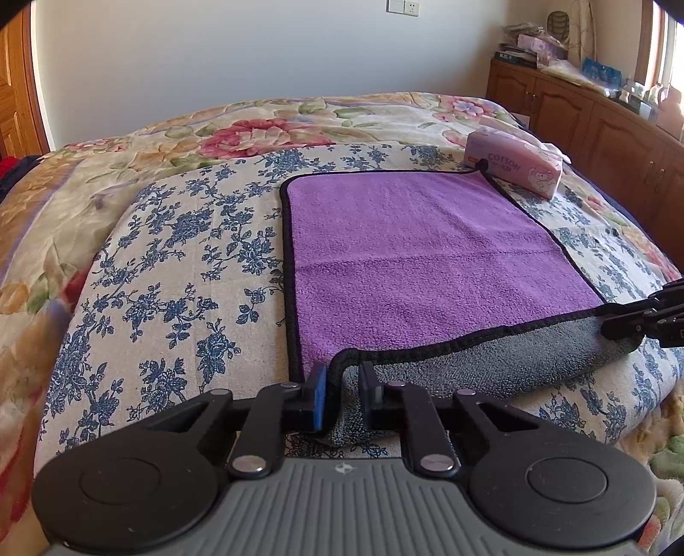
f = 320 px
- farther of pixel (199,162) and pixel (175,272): pixel (199,162)
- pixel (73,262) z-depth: 29.1 centimetres
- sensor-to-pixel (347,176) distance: 38.4 centimetres
